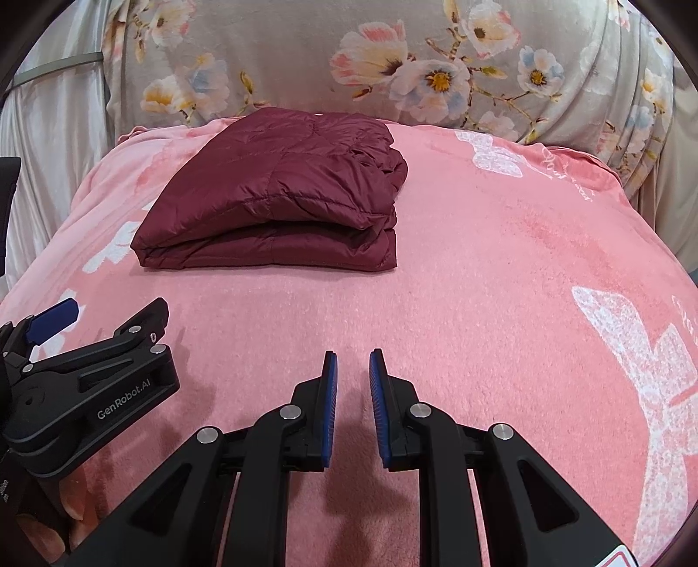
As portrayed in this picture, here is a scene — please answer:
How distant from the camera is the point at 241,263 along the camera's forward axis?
8.41 inches

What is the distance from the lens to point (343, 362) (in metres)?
0.154

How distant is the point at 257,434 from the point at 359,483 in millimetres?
70

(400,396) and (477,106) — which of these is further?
(477,106)

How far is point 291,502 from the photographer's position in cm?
9.6

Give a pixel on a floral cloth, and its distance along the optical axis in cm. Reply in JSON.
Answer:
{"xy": [393, 66], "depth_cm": 46.1}

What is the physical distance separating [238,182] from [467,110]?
0.700 metres

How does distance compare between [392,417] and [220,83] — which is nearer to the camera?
[392,417]

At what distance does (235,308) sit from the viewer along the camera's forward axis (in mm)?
186

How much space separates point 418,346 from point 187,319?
16.6 centimetres

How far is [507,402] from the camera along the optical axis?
0.420 ft

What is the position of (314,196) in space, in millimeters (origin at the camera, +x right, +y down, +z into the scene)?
(-25, -67, 178)

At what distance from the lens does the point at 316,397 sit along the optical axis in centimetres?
8.6

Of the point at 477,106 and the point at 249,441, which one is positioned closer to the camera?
the point at 249,441

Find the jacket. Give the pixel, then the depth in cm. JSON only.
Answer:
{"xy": [279, 196], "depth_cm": 17.9}

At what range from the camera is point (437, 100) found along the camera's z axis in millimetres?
545

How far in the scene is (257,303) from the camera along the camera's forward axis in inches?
7.42

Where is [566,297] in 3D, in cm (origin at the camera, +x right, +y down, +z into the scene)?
(19.6, 0.4, 18.8)

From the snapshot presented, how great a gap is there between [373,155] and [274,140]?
11.0 centimetres
